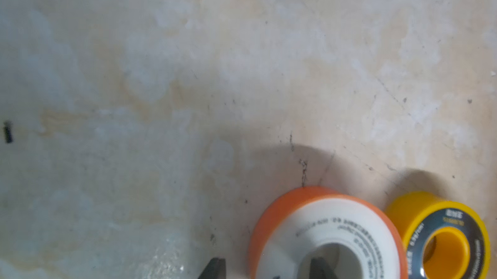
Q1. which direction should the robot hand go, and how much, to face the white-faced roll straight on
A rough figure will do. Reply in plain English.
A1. Jog 2 centimetres right and 2 centimetres up.

